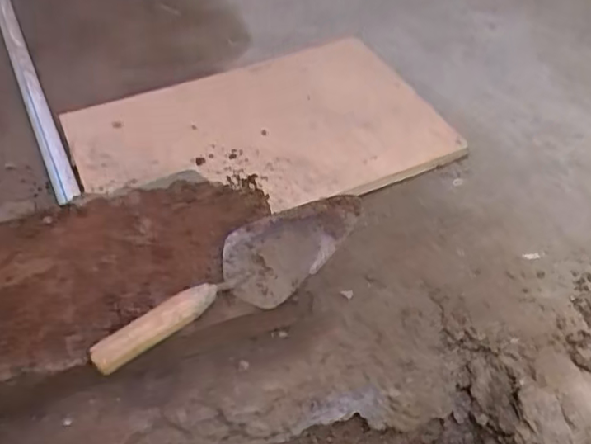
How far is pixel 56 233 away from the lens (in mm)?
628

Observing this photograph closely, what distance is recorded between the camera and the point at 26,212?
633mm

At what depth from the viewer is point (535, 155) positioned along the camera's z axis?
0.893 metres

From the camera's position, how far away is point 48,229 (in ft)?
2.063

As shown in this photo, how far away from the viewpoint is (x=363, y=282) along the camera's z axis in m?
0.742

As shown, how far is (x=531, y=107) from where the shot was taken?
0.995 m

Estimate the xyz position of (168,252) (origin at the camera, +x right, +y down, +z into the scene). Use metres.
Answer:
(-0.137, 0.033, 0.643)

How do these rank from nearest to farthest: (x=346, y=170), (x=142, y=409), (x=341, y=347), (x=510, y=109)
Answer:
(x=142, y=409) < (x=341, y=347) < (x=346, y=170) < (x=510, y=109)

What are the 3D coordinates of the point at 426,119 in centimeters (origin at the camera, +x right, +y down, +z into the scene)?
(19.6, -15.3, 89.2)

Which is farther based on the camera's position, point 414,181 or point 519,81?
point 519,81

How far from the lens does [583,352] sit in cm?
67.2

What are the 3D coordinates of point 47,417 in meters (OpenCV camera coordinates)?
(-0.254, 0.200, 0.612)

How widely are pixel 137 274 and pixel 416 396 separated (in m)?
0.368

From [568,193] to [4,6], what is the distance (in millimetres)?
840

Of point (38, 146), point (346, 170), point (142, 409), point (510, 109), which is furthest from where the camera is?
point (510, 109)

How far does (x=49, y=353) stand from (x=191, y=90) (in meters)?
0.467

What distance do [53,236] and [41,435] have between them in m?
0.201

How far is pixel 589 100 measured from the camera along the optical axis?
39.53 inches

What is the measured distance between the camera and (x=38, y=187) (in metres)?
0.794

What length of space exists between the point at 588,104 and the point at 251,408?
0.762 meters

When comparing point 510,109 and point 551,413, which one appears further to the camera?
point 510,109

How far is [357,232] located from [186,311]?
29.7cm

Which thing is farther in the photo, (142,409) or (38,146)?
(38,146)
